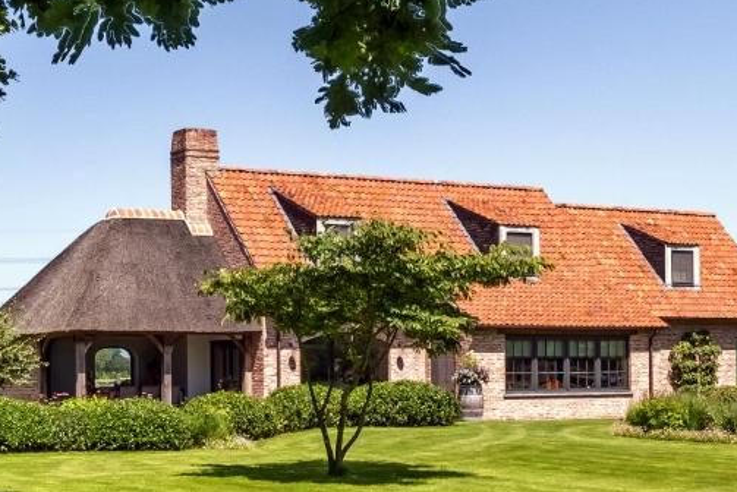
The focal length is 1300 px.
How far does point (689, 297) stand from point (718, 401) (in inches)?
417

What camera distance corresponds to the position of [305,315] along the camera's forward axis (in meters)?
21.0

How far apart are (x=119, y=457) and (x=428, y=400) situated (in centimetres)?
1114

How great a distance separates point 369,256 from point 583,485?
16.2 ft

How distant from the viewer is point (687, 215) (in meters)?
44.6

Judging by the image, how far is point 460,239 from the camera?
38.8 m

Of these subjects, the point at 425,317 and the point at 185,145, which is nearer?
the point at 425,317

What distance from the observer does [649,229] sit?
43.2 metres

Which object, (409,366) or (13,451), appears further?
(409,366)

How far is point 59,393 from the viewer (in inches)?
1430

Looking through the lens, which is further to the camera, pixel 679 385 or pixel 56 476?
pixel 679 385

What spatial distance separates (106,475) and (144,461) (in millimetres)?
2397

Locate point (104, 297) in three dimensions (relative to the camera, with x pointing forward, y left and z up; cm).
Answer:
(3372, 682, -134)

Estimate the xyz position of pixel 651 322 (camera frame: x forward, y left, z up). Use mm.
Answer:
(38682, -8379, -2273)

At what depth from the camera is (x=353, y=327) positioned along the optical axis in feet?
71.0

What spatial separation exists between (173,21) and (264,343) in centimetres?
2976

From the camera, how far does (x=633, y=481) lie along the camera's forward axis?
21351 millimetres

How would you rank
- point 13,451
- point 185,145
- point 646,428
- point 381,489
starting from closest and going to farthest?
point 381,489
point 13,451
point 646,428
point 185,145

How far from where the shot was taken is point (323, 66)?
547 cm

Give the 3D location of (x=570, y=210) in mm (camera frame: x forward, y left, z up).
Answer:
(42557, -6608, 1178)

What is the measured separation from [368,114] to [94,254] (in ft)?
99.0

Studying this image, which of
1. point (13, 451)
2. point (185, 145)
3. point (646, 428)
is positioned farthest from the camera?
point (185, 145)

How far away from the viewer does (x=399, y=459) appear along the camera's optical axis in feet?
81.7
